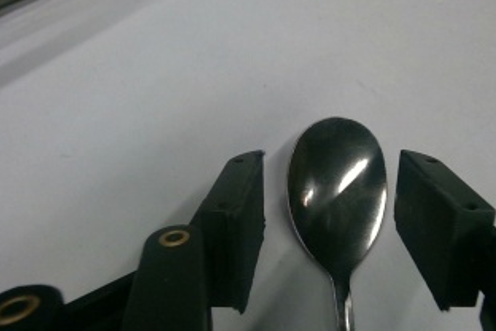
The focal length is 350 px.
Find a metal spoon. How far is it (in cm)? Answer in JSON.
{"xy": [336, 179], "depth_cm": 10.3}
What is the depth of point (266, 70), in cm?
14.9
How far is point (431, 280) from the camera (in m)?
0.08
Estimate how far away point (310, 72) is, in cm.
15.2
